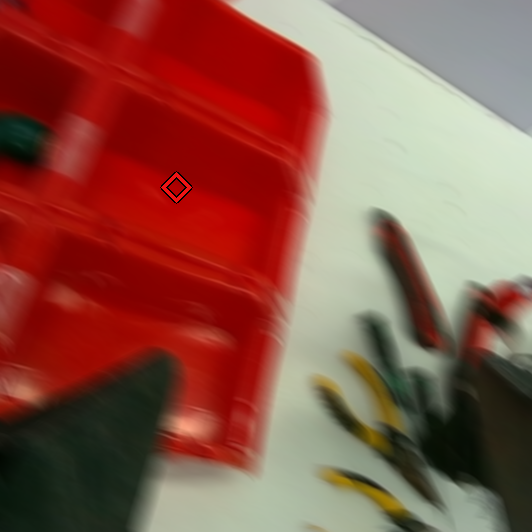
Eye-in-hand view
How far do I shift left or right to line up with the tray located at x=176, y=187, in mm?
left 133 mm
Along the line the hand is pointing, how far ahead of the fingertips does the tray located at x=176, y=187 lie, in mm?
258 mm
